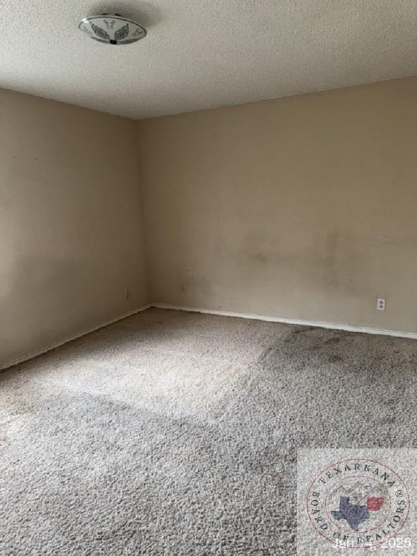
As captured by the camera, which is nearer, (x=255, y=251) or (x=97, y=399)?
(x=97, y=399)

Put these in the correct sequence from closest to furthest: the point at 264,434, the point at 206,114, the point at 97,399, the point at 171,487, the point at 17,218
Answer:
the point at 171,487
the point at 264,434
the point at 97,399
the point at 17,218
the point at 206,114

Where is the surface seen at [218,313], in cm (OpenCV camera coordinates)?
(12, 41, 442)

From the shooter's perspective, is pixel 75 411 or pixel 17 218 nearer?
pixel 75 411

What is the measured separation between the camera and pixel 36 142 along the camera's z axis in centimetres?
333

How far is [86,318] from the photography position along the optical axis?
3.99m

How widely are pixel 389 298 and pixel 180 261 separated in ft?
7.50

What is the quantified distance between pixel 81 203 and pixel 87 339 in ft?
4.46

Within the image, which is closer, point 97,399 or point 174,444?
point 174,444

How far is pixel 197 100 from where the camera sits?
3670 mm

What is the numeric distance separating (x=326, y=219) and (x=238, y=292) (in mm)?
1235

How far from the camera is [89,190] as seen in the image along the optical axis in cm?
391

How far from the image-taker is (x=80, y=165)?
3.78 m

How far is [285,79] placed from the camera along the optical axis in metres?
3.09

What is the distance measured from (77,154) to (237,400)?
9.12ft

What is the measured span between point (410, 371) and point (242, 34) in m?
2.54

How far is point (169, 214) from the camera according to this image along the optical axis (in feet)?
14.8

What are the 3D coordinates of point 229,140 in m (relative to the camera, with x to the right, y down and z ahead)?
(0.22, -1.44, 3.99)

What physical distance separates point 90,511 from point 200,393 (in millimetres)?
1093

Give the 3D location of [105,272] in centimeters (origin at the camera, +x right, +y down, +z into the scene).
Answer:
(-113, -6, 419)

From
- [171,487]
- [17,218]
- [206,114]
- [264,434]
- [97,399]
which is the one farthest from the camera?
[206,114]

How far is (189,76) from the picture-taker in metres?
2.93

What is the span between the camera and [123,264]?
174 inches
